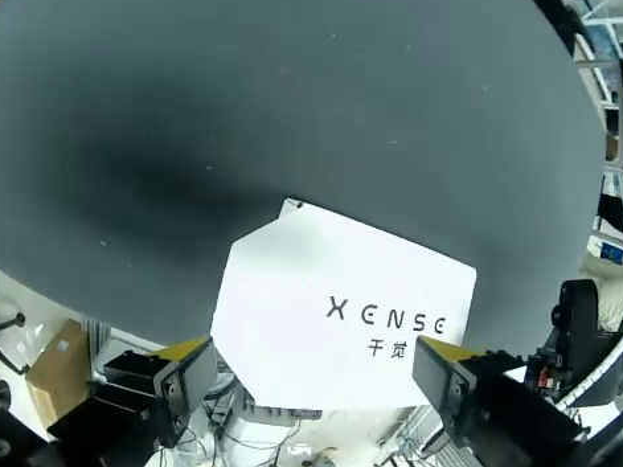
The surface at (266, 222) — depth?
Roughly 226 millimeters

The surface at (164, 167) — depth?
Roughly 194 millimeters

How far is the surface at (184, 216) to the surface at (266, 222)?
Roughly 68 millimeters

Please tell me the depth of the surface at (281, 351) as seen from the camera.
Roughly 180 millimeters

